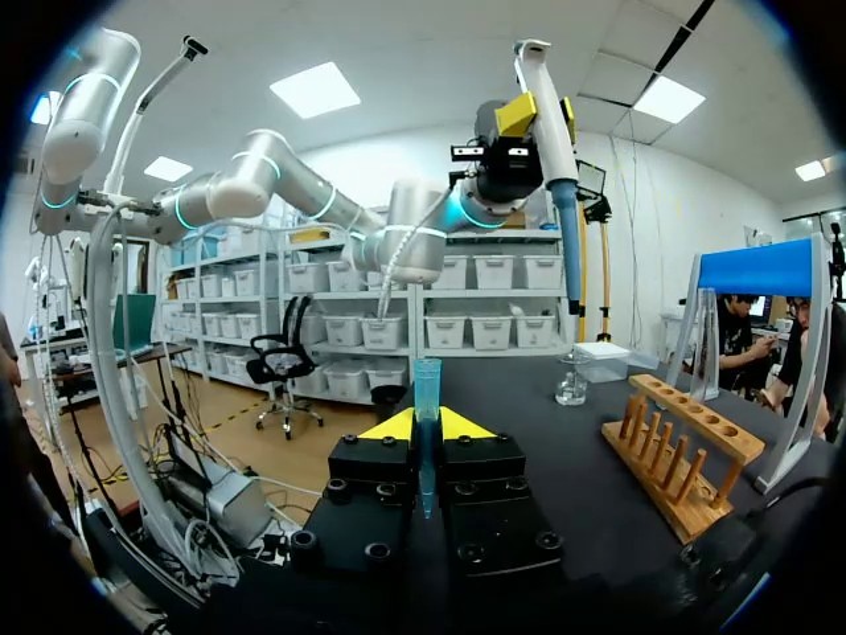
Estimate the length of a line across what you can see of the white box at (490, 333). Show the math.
Physical size ≈ 24.8 cm
Endpoints: (473, 333), (509, 333)
Apparent size = 509 - 473 = 36 px
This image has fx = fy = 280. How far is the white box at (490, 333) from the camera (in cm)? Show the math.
Depth = focal length * physical size / apparent size = 280 * 24.8 / 36 = 192.9 cm
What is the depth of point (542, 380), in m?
0.579
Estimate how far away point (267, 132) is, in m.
0.413
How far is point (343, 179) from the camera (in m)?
2.546
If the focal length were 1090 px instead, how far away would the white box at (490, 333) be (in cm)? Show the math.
Depth = focal length * physical size / apparent size = 1090 * 24.8 / 36 = 750.9 cm
